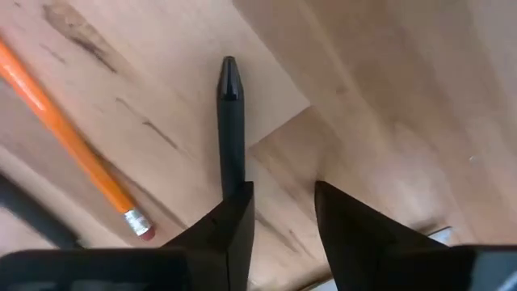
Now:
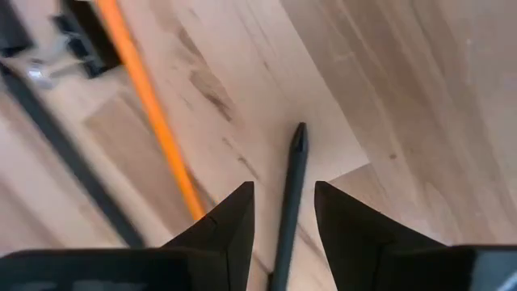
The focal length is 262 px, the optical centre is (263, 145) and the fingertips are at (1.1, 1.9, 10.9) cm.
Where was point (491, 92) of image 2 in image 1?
out of view
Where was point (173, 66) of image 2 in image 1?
[15, 3]
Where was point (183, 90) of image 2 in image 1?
[42, 36]
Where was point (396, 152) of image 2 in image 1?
[345, 85]
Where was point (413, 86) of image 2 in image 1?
out of view
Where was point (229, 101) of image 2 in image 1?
[105, 44]
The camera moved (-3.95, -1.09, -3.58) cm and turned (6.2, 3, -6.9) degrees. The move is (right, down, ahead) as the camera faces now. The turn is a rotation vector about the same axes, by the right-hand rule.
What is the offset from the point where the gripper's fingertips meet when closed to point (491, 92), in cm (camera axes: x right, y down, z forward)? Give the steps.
Match in image 1: out of view, so can't triangulate
Estimated depth ≈ 11.0 cm
Right of the camera = (x − centre x) × depth ÷ focal length = (491 − 263) × 11.0 ÷ 262 = 9.6 cm
Down from the camera = (y − centre y) × depth ÷ focal length = (92 − 145) × 11.0 ÷ 262 = -2.2 cm
From the fingertips = (right, down, depth) − fingertips = (9.6, -2.2, 11.0) − (1.1, 1.9, 10.9) = (8.5, -4.1, 0.1) cm
If I closed now, would that point be between the fingertips? no
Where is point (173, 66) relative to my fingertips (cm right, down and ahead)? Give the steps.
Match in image 1: (15, 3)
Lens distortion: small
Corrected for the turn = (15, 3) rotated by (-6.2, -3, 6.9) degrees = (21, 3)
Parallax in x = 21 − 173 = -152 px
Pixels from centre = 21 − 263 = -242 px
Depth = (focal length × move right − pixels from centre × move ahead) ÷ parallax = (262 × (-3.95) − (-242) × (-3.58)) ÷ (-152) = (-1034.9 − 866.36) ÷ (-152) = -1901.26 ÷ (-152) = 12.5 cm
Right of the camera = (x − centre x) × depth ÷ focal length = (173 − 263) × 12.5 ÷ 262 = -4.3 cm
Down from the camera = (y − centre y) × depth ÷ focal length = (66 − 145) × 12.5 ÷ 262 = -3.8 cm
From the fingertips = (right, down, depth) − fingertips = (-4.3, -3.8, 12.5) − (1.1, 1.9, 10.9) = (-5.4, -5.7, 1.6) cm
If I closed now, would that point be between the fingertips? no
